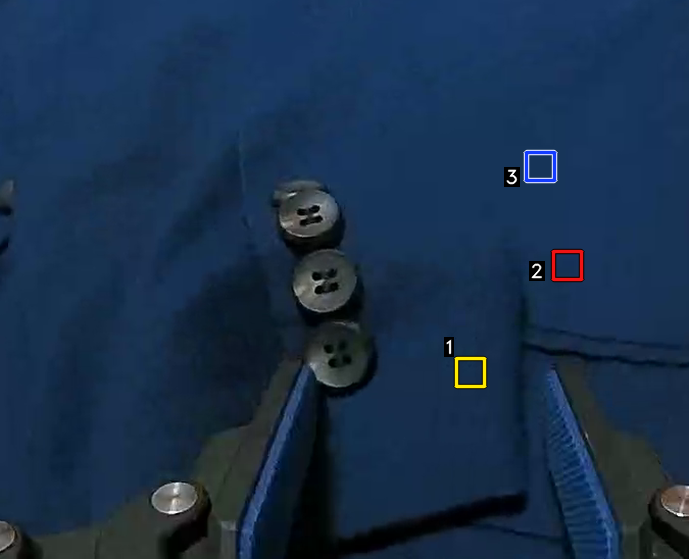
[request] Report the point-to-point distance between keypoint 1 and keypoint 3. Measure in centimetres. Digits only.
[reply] 7.3
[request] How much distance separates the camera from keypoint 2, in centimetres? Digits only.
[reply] 14.5
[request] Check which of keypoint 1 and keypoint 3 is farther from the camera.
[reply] keypoint 3
